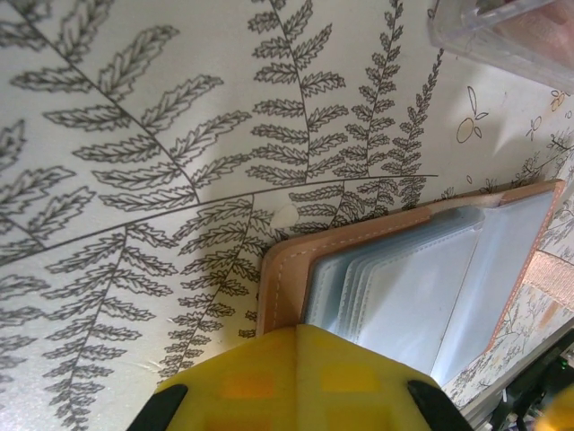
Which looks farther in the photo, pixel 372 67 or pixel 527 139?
pixel 527 139

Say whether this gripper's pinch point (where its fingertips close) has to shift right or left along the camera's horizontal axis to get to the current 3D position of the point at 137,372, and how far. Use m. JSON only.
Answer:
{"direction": "left", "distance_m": 0.034}

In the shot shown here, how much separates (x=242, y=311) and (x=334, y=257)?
1.00 inches

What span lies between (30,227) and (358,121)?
0.214 ft

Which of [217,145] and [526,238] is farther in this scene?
[526,238]

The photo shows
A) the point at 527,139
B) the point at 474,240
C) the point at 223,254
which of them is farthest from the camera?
the point at 527,139

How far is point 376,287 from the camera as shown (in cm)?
8.9

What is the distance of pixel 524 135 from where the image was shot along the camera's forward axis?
13.4 centimetres

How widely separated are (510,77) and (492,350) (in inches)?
8.05

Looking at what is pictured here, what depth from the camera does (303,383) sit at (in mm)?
63

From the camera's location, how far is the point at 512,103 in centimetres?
11.8

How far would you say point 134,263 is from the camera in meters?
0.062

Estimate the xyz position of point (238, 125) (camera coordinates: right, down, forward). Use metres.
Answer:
(-0.009, -0.016, 0.063)

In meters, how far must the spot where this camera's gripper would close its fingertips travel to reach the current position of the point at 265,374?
0.027

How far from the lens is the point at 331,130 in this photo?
0.250 ft

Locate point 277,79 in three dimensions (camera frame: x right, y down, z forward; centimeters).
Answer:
(-0.2, -2.5, 6.4)

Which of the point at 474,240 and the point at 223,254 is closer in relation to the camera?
the point at 223,254

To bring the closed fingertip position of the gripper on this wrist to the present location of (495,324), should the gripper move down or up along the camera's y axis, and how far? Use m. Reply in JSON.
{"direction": "down", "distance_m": 0.023}

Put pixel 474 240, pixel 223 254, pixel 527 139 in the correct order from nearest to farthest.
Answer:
pixel 223 254, pixel 474 240, pixel 527 139

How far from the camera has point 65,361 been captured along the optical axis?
6.2 cm

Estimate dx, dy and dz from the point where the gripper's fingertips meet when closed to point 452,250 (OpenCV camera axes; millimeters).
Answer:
(48, -24, 14)

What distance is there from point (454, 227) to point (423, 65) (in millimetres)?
48

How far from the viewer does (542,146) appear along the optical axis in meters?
0.148

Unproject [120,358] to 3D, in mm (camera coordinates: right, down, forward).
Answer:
(-33, 28, 68)

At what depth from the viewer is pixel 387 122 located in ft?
0.281

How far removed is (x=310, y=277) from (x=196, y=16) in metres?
0.058
